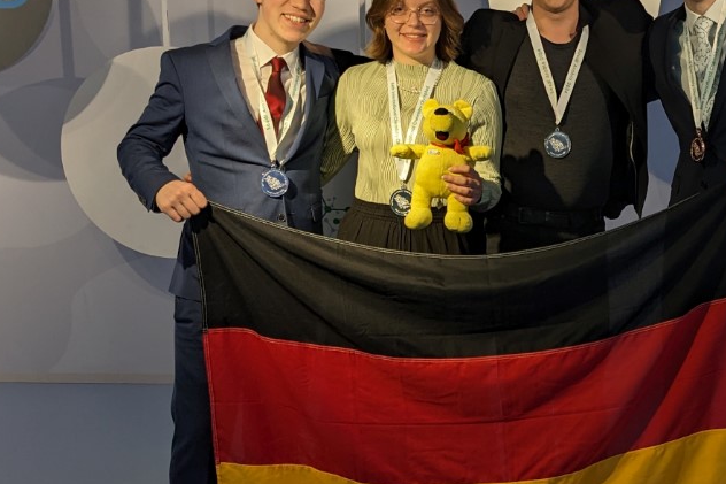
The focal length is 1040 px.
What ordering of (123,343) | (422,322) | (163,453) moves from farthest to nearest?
(123,343), (163,453), (422,322)

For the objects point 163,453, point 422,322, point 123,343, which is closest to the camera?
point 422,322

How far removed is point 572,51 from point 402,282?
0.80 m

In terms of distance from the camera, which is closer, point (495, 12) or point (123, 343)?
point (495, 12)

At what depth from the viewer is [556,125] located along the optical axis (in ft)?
8.65

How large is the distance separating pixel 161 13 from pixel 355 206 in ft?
6.57

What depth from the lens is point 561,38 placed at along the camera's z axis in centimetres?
270

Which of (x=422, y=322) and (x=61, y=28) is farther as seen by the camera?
(x=61, y=28)

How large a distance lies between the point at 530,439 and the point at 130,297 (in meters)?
2.50

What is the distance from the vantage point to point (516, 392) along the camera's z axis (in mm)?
2419

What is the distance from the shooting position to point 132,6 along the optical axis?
4297mm

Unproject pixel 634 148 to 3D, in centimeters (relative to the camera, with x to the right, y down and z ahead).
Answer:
(72, -25, 273)

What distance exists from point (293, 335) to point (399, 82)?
666mm

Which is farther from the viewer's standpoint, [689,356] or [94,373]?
[94,373]

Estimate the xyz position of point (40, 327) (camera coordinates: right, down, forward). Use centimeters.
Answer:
(-137, 36, 454)

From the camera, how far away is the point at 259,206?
2.54 m

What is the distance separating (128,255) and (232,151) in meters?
2.07

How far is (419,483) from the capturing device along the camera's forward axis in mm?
2435

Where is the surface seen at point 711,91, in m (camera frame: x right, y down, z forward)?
(0.86, -0.37, 2.55)

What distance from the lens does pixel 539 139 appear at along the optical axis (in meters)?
2.64

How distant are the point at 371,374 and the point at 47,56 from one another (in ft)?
8.41

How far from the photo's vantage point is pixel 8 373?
4.56 m

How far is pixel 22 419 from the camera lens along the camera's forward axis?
4.08 meters
